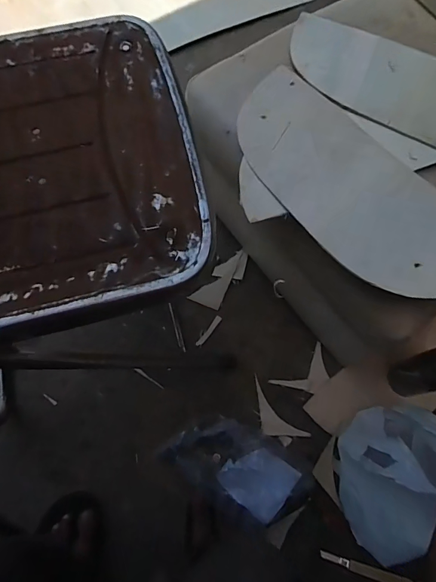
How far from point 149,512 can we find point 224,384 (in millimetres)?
249

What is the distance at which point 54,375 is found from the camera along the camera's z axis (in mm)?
718

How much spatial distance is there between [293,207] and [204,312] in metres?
0.335

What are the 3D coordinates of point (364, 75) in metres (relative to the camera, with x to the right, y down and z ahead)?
(0.221, -0.325, 0.572)

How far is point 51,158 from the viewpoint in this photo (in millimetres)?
400

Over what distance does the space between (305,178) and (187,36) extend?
751mm

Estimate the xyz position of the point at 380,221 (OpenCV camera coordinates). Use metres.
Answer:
(0.200, -0.086, 0.467)

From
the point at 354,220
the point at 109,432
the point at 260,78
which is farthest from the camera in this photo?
the point at 109,432

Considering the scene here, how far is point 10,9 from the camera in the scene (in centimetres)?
106.1

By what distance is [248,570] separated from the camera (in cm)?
61.4

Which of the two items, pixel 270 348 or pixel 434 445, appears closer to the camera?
pixel 434 445

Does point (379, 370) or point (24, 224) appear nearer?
point (24, 224)

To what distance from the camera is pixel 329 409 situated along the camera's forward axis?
2.300 ft

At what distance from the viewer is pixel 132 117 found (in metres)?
0.413

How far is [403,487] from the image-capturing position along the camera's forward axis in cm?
50.1

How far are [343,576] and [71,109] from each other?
0.802m

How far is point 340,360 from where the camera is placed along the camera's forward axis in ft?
2.387

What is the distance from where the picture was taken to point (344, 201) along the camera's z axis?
0.486 meters

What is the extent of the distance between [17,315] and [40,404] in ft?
1.468

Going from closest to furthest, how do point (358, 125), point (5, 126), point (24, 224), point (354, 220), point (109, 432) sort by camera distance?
point (24, 224), point (5, 126), point (354, 220), point (358, 125), point (109, 432)

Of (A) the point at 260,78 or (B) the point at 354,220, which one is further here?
(A) the point at 260,78

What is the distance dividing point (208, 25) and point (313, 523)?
1.188 metres

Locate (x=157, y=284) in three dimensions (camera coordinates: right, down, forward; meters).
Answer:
(-0.055, -0.006, 0.345)
